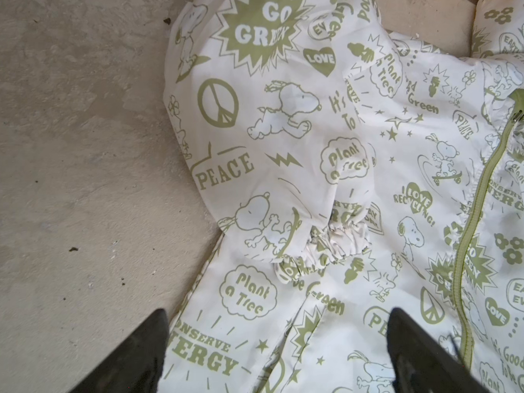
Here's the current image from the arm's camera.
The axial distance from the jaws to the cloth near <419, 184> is 19.7cm.
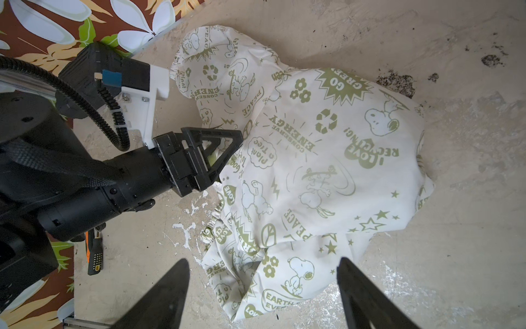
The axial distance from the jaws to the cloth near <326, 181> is 13.0cm.
